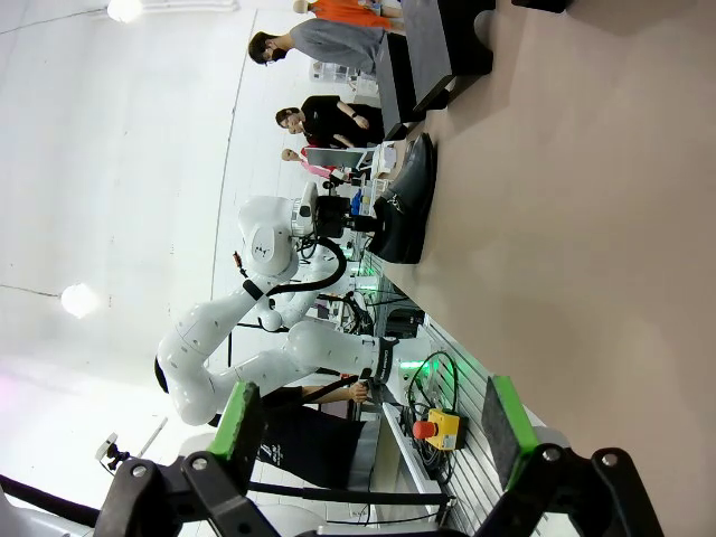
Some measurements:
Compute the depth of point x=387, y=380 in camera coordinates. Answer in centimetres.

107.1 cm from the camera.

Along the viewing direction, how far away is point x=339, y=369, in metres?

The depth is 1.037 m.

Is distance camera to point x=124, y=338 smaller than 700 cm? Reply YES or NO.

YES

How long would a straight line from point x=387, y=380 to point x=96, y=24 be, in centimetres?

It's about 554.9 cm.

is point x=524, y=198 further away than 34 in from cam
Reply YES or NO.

NO

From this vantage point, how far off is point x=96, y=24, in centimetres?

The camera is 366.2 cm from point x=96, y=24.

